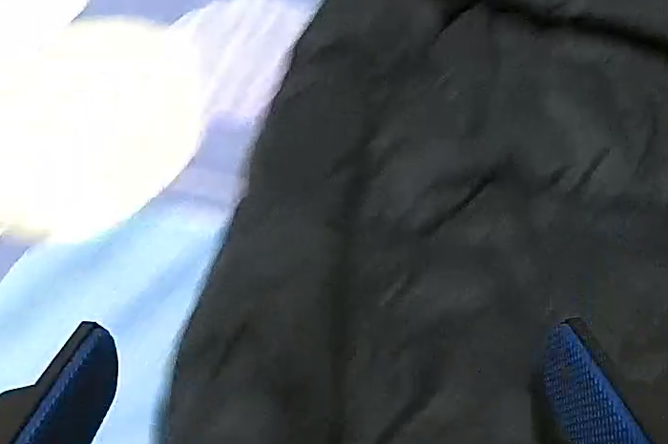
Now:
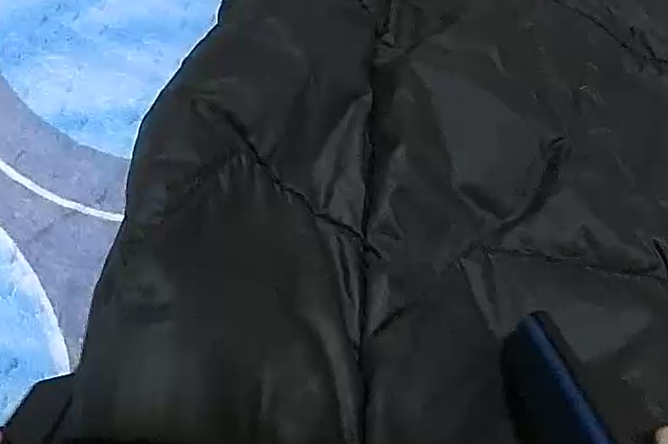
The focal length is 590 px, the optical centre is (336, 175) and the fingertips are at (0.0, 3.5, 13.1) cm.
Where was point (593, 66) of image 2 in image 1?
[639, 317]
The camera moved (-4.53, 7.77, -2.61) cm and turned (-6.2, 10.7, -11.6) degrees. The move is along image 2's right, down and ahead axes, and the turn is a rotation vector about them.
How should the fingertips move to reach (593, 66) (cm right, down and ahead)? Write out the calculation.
In image 1: (639, 317)
Lens distortion: too large to triangulate
Depth ~ 18.2 cm
Right of the camera ~ 8.6 cm
Down from the camera ~ -3.7 cm
From the fingertips = (right, down, depth) - fingertips = (8.6, -3.7, 18.2) - (0.0, 3.5, 13.1) = (8.6, -7.2, 5.1) cm
Would the fingertips close on that exact spot? no
